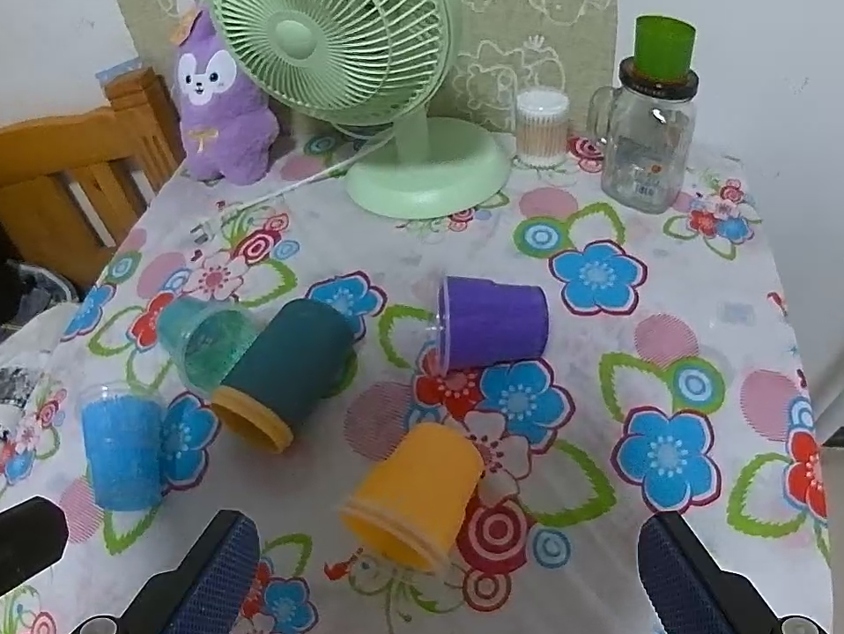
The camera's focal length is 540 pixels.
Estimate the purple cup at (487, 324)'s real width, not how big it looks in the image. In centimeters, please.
7.8 centimetres

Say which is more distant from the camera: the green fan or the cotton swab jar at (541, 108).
the cotton swab jar

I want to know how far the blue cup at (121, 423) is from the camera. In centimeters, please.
34.0 centimetres

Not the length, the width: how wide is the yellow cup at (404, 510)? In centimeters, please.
5.9 centimetres

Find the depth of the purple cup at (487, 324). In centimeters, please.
36.3 centimetres

